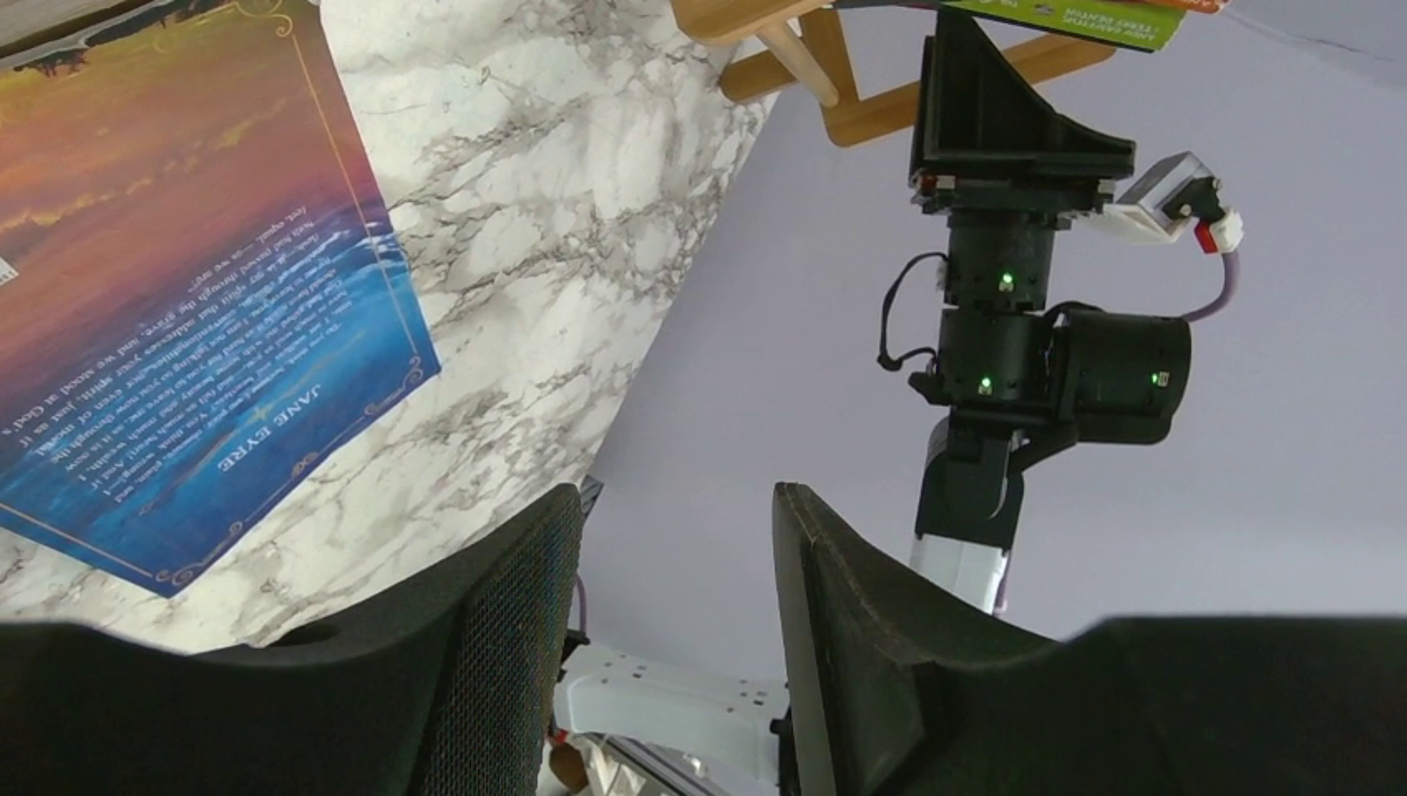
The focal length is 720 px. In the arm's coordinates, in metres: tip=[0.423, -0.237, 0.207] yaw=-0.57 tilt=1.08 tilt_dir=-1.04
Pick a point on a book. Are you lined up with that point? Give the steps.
Book: pixel (218, 335)
Where the gripper would land if it went straight down: (108, 155)
Gap right in the image ≈ -0.024 m, after correcting for the viewing angle (in raw pixels, the point is right of the landing spot)
Gap up in the image ≈ -0.069 m
Image right, in the arm's axes = (cos(yaw), sin(yaw)) = (cos(-0.57), sin(-0.57)) = (0.842, -0.540)
Image up, in the arm's axes = (-sin(yaw), cos(yaw)) = (0.540, 0.842)
Move = gap right * image right + gap up * image up = -0.024 * (0.842, -0.540) + (-0.069) * (0.540, 0.842) = (-0.057, -0.045) m
New position = tip + move = (0.423, -0.237) + (-0.057, -0.045) = (0.366, -0.282) m
Distance to move = sqrt((-0.057)^2 + (-0.045)^2) = 0.073 m
Lined up (within 0.02 m)? 0.073 >= 0.02, so no
